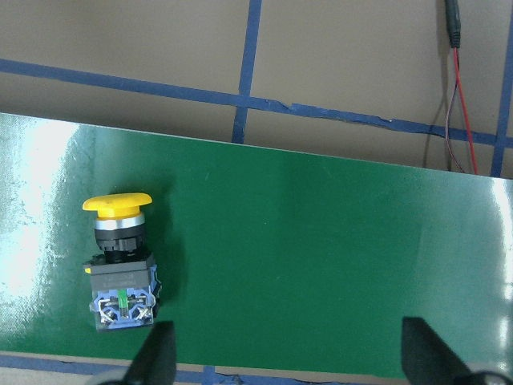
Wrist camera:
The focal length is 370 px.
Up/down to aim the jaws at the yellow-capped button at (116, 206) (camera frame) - up
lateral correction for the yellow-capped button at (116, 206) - left
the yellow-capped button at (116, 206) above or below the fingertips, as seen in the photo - above
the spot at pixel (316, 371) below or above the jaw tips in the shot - below
